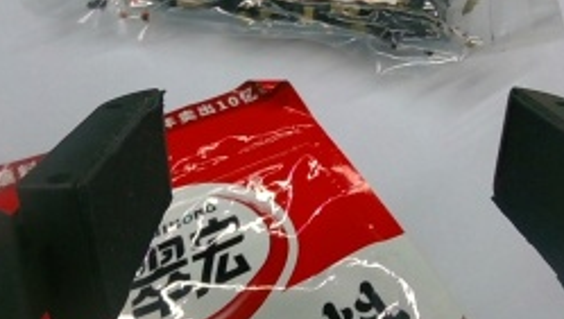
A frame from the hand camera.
Estimate the distance that separates the red bag near (300, 268) and the surface at (372, 161). I need it in millimetres.
Answer:
60 mm
Which is nearer in depth, the surface at (282, 1) or the red bag near (300, 268)?
Answer:
the red bag near (300, 268)
Work out how far the surface at (103, 116) is from the camera's viewpoint. I need it in millimetres.
Answer:
95 mm
How far apart are the surface at (282, 1) and the surface at (474, 127) in real space, point to point (millimetres)?
Answer:
113 mm
Work out whether the surface at (202, 100) or the surface at (152, 297) is the more distant one.
Answer:
the surface at (202, 100)
Looking at this photo, what's the depth of the surface at (372, 161) (millimetres)?
Answer:
207 mm
Estimate the camera's range to the surface at (474, 127). I need it in millimetres.
Answer:
217 mm
